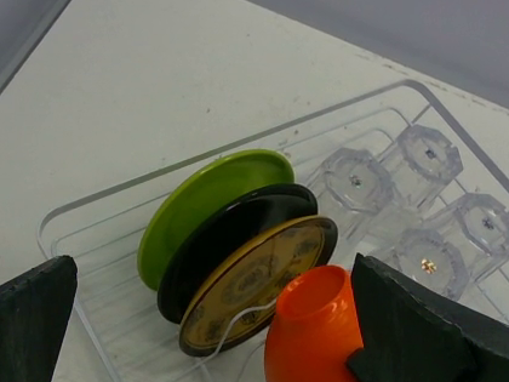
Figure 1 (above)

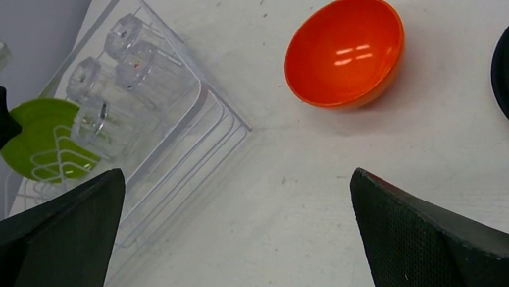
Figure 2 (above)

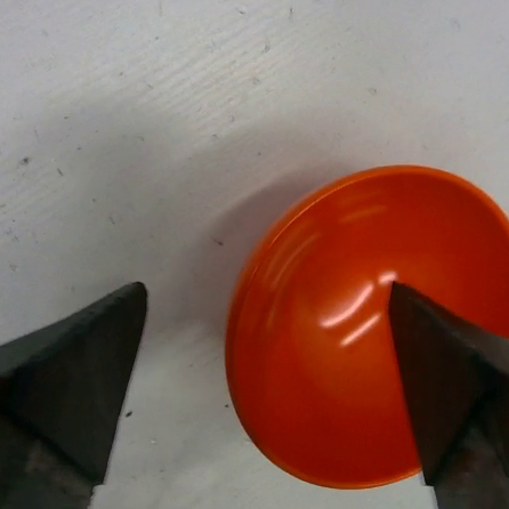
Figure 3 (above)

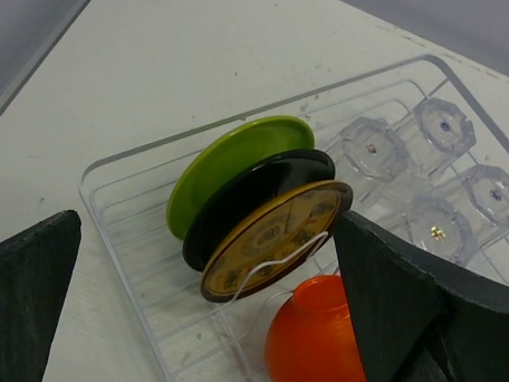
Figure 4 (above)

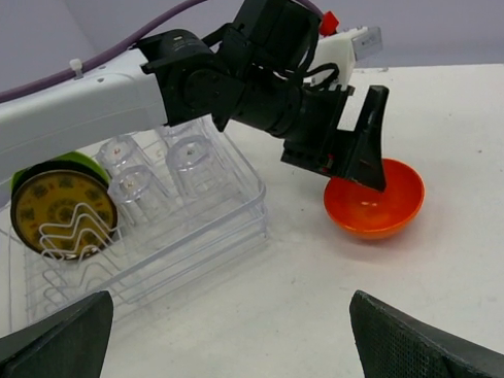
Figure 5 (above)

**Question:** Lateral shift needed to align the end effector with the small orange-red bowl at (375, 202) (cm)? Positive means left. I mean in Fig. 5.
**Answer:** -18.0

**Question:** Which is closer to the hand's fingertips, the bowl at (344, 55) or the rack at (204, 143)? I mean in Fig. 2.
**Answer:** bowl

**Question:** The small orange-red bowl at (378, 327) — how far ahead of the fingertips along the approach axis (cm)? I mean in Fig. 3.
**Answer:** 1.7

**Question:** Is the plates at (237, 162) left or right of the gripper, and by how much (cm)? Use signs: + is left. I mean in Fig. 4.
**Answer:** -1.7

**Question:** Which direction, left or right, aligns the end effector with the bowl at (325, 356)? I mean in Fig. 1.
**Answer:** right

